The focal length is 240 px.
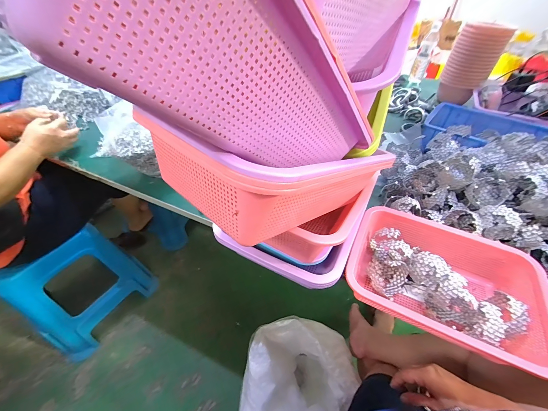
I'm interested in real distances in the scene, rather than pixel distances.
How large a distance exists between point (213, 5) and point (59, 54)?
0.06 m

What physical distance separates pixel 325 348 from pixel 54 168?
3.071 feet

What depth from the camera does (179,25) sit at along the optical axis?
0.332ft

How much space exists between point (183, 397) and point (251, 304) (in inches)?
15.92

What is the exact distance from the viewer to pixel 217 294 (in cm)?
114.0

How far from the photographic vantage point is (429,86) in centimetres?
111.4

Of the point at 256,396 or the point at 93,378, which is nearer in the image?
the point at 256,396

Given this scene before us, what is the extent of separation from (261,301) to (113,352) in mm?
616

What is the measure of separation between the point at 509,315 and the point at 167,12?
1.633 ft

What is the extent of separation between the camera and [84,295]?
120.7cm

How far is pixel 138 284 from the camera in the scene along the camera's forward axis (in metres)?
1.03

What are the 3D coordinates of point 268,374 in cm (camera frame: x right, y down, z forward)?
(-1.6, 46.5, 66.3)

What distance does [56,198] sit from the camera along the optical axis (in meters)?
0.72

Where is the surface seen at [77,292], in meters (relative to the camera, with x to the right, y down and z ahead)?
(-0.960, 0.428, 1.178)

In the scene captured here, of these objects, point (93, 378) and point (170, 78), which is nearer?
point (170, 78)

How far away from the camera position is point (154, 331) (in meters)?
1.01

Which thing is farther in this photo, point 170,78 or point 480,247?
point 480,247

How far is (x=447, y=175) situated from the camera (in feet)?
1.52

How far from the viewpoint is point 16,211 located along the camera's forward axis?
63.2 centimetres

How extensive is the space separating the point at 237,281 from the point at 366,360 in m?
0.64

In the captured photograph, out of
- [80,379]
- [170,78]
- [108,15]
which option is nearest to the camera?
[108,15]

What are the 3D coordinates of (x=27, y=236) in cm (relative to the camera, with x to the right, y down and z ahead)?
(-68.2, 8.5, 66.7)

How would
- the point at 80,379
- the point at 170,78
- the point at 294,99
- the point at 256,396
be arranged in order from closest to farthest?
the point at 170,78, the point at 294,99, the point at 256,396, the point at 80,379
